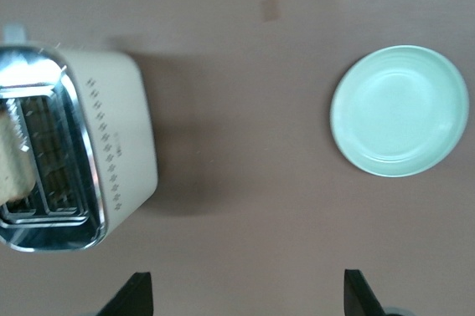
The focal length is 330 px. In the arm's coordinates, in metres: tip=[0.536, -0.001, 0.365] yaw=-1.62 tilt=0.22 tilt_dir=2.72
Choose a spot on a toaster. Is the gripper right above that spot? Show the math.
Toaster: at (73, 105)
Spot straight below the gripper: (282, 126)
Gap right in the image ≈ -0.220 m
Gap up in the image ≈ 0.061 m
Image right, in the arm's axes = (cos(yaw), sin(yaw)) = (cos(-1.62), sin(-1.62)) = (-0.049, -0.999)
Image up, in the arm's axes = (-sin(yaw), cos(yaw)) = (0.999, -0.049)
Move = gap right × image right + gap up × image up = -0.220 × (-0.049, -0.999) + 0.061 × (0.999, -0.049) = (0.072, 0.217) m
New position = tip + move = (0.536, -0.001) + (0.072, 0.217) = (0.608, 0.216) m
Distance to move = √(0.072² + 0.217²) = 0.229 m
Lined up (within 0.02 m)? 0.229 ≥ 0.02, so no
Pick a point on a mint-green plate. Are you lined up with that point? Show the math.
Mint-green plate: at (400, 101)
Spot straight below the gripper: (282, 126)
Gap right in the image ≈ 0.182 m
Gap up in the image ≈ 0.041 m
Image right, in the arm's axes = (cos(yaw), sin(yaw)) = (cos(-1.62), sin(-1.62)) = (-0.049, -0.999)
Image up, in the arm's axes = (-sin(yaw), cos(yaw)) = (0.999, -0.049)
Move = gap right × image right + gap up × image up = 0.182 × (-0.049, -0.999) + 0.041 × (0.999, -0.049) = (0.032, -0.184) m
New position = tip + move = (0.536, -0.001) + (0.032, -0.184) = (0.568, -0.185) m
Distance to move = √(0.032² + (-0.184)²) = 0.187 m
Lined up (within 0.02 m)? 0.187 ≥ 0.02, so no
